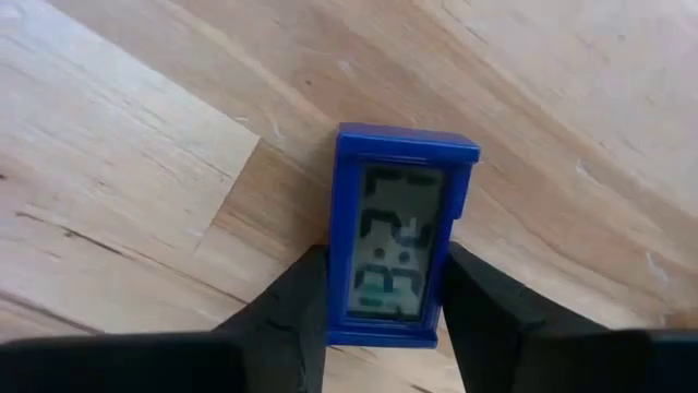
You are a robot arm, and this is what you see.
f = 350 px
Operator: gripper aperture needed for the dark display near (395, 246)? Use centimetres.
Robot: 2.1 centimeters
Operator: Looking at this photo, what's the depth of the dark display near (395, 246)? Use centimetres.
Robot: 9.5 centimeters
